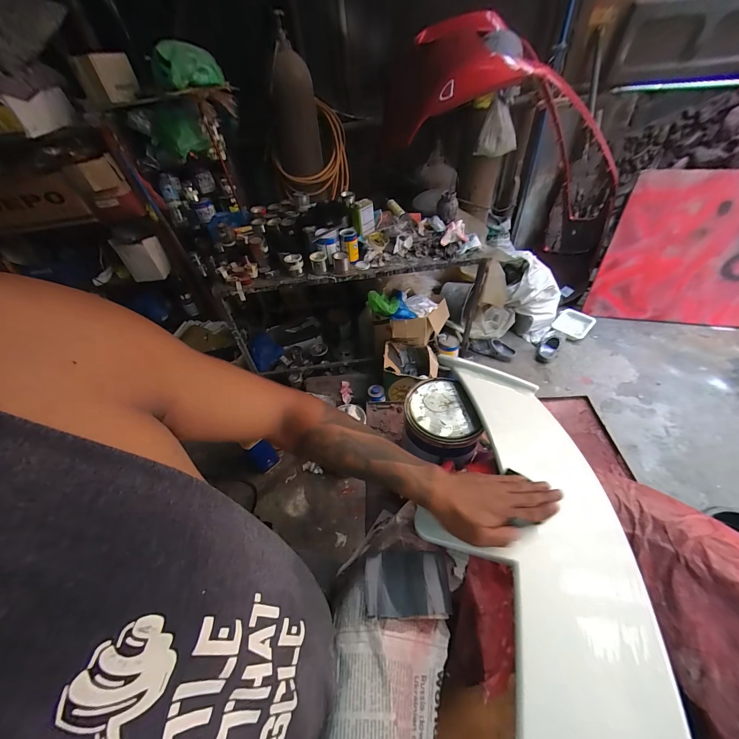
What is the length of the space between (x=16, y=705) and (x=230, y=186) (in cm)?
200.2

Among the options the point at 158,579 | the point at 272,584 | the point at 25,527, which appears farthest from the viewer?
the point at 272,584

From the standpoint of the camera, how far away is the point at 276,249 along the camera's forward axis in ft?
4.389

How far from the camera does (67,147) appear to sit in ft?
4.337

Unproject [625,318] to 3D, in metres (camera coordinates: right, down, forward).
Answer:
(1.708, -0.339, 2.068)

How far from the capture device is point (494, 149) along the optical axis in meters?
1.548

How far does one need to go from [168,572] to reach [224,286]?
1.344 meters

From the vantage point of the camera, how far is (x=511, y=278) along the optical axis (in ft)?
6.055

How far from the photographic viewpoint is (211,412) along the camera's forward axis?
261 mm

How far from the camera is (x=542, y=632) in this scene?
1.175 feet

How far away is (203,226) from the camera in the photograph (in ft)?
5.837

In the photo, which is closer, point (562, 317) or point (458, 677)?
point (458, 677)

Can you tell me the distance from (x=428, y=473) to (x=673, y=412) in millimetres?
1917

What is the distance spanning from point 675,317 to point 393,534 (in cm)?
255.5

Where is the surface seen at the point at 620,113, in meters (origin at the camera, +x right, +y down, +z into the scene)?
(1.434, -1.462, 1.774)

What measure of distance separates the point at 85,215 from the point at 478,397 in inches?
79.40

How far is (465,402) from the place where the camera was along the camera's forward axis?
632 mm

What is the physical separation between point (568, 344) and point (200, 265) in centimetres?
233.1

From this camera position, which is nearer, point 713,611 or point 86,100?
point 713,611

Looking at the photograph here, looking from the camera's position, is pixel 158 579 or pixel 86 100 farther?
pixel 86 100

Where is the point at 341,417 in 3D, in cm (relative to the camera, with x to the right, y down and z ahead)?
(-3.5, 6.1, 39.3)

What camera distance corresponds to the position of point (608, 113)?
5.816ft

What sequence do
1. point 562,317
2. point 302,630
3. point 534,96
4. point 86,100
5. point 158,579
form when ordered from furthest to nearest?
point 562,317, point 534,96, point 86,100, point 302,630, point 158,579
